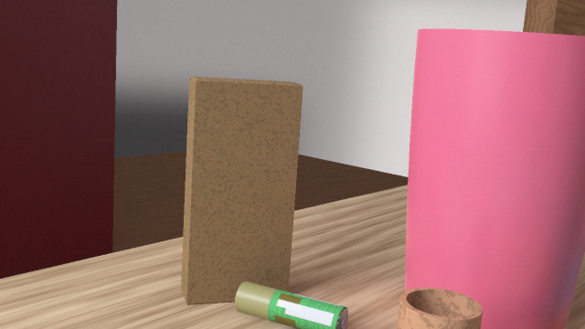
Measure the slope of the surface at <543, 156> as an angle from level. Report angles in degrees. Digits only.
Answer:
87
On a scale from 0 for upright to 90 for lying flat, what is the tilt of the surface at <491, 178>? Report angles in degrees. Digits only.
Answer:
3
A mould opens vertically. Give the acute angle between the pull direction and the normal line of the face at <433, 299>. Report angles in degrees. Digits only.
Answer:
90
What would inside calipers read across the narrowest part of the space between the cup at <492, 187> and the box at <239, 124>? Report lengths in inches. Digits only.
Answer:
2.1
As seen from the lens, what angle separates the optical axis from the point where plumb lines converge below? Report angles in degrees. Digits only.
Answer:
80
